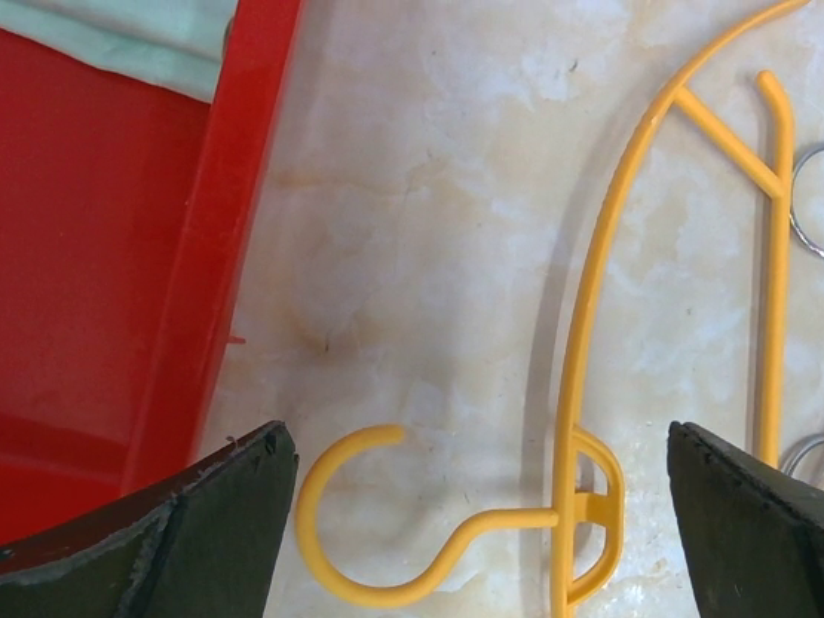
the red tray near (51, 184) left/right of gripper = Left.
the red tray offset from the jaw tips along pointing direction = 9.8 cm.
